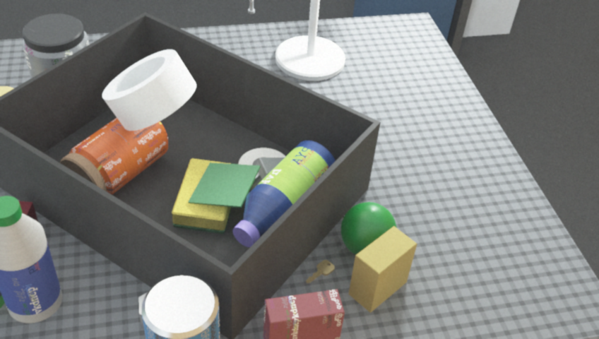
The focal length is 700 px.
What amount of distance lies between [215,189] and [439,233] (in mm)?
295

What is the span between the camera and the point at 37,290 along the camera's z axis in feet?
2.444

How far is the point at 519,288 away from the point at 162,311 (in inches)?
17.34

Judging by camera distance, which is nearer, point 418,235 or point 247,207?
point 247,207

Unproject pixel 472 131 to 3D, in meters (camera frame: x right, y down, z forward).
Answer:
(0.264, -0.059, 1.064)

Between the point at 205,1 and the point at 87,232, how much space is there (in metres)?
1.836

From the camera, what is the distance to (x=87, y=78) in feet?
3.200

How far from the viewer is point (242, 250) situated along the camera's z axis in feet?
2.837

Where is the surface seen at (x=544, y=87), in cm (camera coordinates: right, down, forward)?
(80.2, -26.6, 227.9)

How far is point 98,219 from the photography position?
0.798 metres

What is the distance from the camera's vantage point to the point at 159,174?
3.122ft

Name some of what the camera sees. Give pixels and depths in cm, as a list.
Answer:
- box [381, 268]: 76.7 cm
- bottle [26, 266]: 71.4 cm
- key [322, 270]: 84.9 cm

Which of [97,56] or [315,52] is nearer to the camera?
[97,56]

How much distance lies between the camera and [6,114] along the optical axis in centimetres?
87.9

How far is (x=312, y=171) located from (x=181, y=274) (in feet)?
0.684

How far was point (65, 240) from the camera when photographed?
2.830 ft

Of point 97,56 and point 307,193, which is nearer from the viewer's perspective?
point 307,193

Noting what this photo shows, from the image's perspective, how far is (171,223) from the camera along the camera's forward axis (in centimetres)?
88.9
